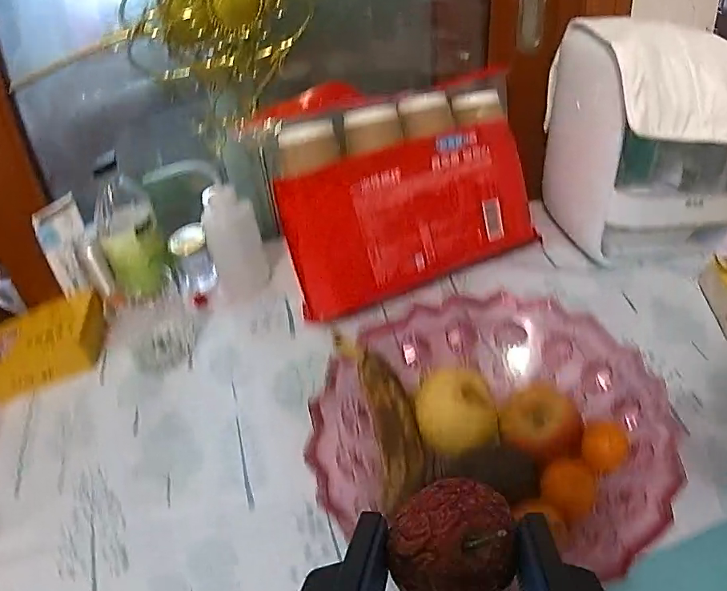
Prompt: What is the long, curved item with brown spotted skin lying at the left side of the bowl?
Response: It is an overripe banana.

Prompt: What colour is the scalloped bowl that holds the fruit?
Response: The bowl is pink.

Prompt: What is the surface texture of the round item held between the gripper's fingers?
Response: Its surface is wrinkled and creased.

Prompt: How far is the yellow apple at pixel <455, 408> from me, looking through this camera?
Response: 0.348 metres

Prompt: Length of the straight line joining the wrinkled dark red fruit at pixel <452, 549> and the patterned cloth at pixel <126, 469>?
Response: 0.419 metres

